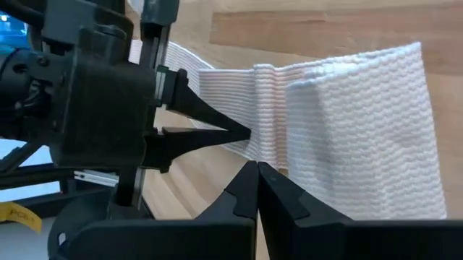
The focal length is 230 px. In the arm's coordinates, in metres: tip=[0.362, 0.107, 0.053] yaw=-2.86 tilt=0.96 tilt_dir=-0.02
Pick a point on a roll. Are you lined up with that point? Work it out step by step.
Roll: at (362, 137)
Going straight down, the gripper lands at: (332, 154)
Error right in the image ≈ 0.028 m
Error up in the image ≈ 0.016 m
Image right, in the arm's axes = (cos(yaw), sin(yaw)) = (cos(-2.86), sin(-2.86)) = (-0.961, -0.278)
Image up, in the arm's axes = (-sin(yaw), cos(yaw)) = (0.278, -0.961)
Move = error right · image right + error up · image up = 0.028 · (-0.961, -0.278) + 0.016 · (0.278, -0.961) = (-0.022, -0.023) m
Target = tip + move = (0.362, 0.107) + (-0.022, -0.023) = (0.340, 0.084) m
Length of the move = √((-0.022)² + (-0.023)²) = 0.032 m
Lined up (within 0.02 m)? 0.032 ≥ 0.02, so no
